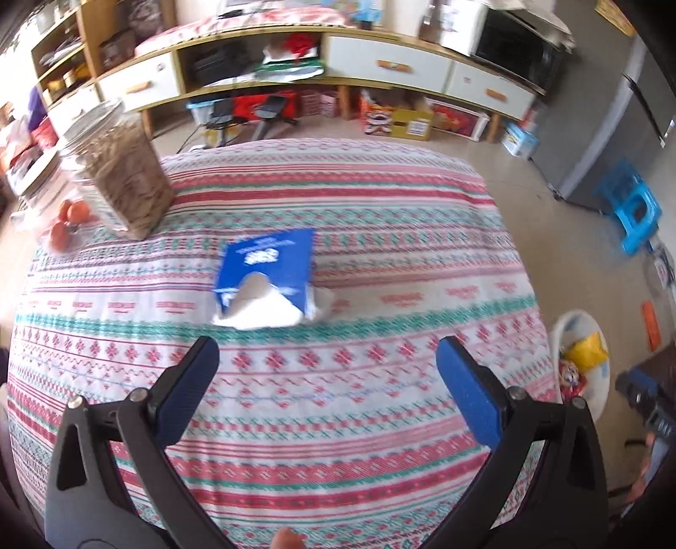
1. Does point (448, 409) lie farther from the camera than point (282, 107)?
no
2. How far is point (466, 371) from point (448, 409)?
14.8 cm
3. Between point (236, 66) and point (466, 371), which is nearer the lens?
point (466, 371)
